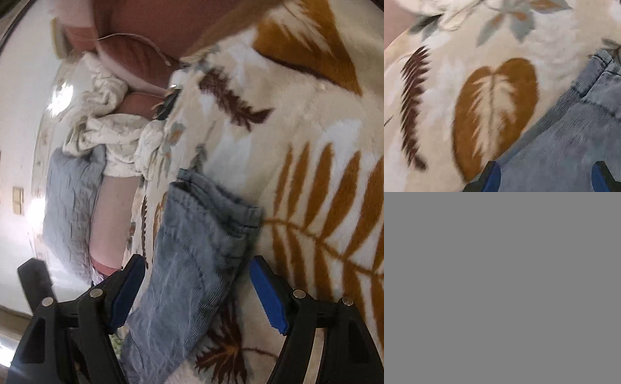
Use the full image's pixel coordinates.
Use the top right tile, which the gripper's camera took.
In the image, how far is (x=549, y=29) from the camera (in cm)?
26.4

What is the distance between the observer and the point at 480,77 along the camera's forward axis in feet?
0.836

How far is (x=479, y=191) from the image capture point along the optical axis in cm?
8.4

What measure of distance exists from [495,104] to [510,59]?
66 millimetres

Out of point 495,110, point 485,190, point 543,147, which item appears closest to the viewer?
point 485,190

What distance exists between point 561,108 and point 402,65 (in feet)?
0.988

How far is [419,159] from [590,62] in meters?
0.241

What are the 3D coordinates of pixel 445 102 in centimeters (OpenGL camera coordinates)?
(-7.8, -0.7, -25.3)

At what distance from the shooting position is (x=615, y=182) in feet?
0.249

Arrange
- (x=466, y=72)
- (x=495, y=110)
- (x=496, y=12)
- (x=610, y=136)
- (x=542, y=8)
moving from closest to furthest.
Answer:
(x=610, y=136) → (x=495, y=110) → (x=466, y=72) → (x=542, y=8) → (x=496, y=12)

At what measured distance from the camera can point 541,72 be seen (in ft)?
0.753

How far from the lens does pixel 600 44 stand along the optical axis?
227 millimetres

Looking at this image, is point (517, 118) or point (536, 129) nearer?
point (536, 129)

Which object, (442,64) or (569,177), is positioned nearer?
(569,177)

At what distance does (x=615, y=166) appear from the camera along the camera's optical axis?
0.135 m

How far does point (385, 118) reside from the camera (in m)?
0.281

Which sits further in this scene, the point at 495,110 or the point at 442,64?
the point at 442,64

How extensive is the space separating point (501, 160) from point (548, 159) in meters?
0.047

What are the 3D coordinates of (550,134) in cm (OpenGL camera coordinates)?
(4.6, -3.8, -18.0)

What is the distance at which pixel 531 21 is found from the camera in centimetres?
28.1

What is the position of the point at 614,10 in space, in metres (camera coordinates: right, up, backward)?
(0.169, 0.144, -0.251)

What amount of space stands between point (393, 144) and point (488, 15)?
0.259m
